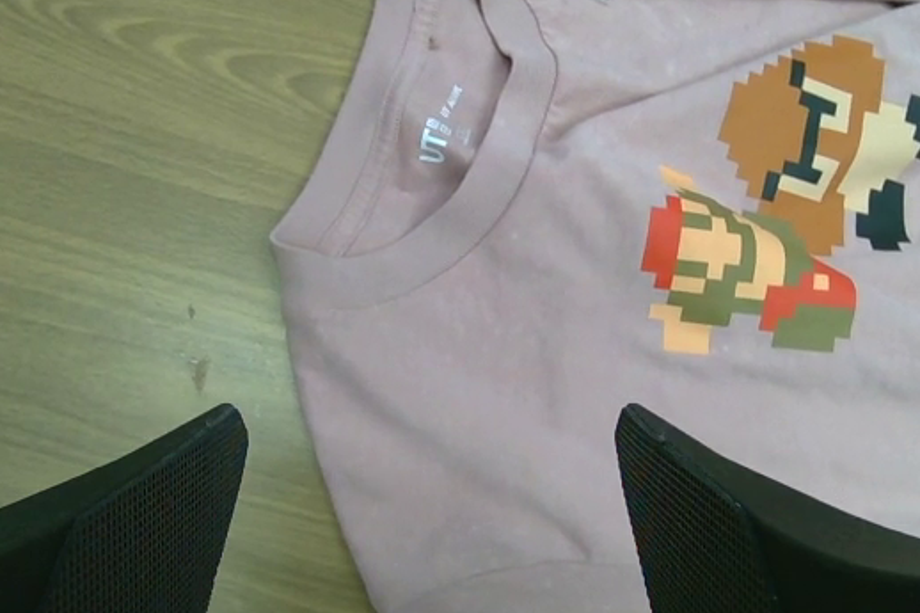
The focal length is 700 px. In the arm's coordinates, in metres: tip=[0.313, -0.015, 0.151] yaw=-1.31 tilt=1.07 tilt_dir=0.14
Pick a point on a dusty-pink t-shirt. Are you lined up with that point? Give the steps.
Dusty-pink t-shirt: pixel (677, 157)
Where the gripper would land if lowered vertically: (369, 441)
Gap right in the picture ≈ 0.139 m
Gap up in the picture ≈ 0.129 m
Picture right, in the arm's axes = (cos(yaw), sin(yaw)) = (cos(-1.31), sin(-1.31)) = (0.258, -0.966)
Picture up, in the arm's axes = (-sin(yaw), cos(yaw)) = (0.966, 0.258)
Move = gap right × picture right + gap up × picture up = 0.139 × (0.258, -0.966) + 0.129 × (0.966, 0.258) = (0.160, -0.101) m
Target = tip + move = (0.313, -0.015) + (0.160, -0.101) = (0.473, -0.116) m
Length of the move = √(0.160² + (-0.101)²) = 0.189 m
Lined up (within 0.02 m)? 0.189 ≥ 0.02, so no
